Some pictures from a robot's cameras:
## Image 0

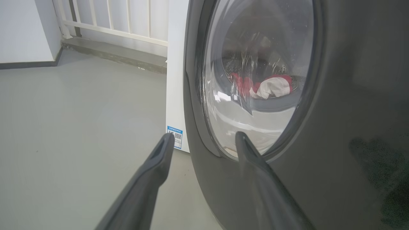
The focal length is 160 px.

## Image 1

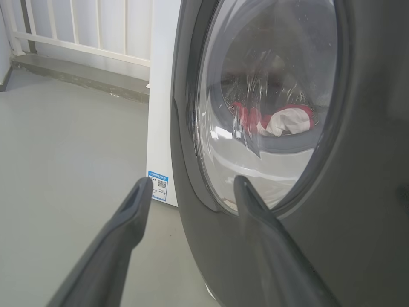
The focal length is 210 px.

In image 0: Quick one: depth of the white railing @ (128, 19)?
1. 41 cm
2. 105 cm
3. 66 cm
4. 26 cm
2.
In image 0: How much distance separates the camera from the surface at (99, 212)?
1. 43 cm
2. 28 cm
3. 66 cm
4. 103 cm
1.
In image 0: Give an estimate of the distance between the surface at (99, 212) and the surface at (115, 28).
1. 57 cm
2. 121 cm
2.
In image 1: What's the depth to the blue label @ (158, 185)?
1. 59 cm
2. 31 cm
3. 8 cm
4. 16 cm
1.
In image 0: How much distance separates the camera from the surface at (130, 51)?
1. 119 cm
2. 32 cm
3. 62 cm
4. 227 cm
1.
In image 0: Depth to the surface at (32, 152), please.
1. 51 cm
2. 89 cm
1.
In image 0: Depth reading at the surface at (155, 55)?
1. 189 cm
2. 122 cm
2.
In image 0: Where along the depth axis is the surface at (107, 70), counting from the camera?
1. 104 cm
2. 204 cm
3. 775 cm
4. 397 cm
1.
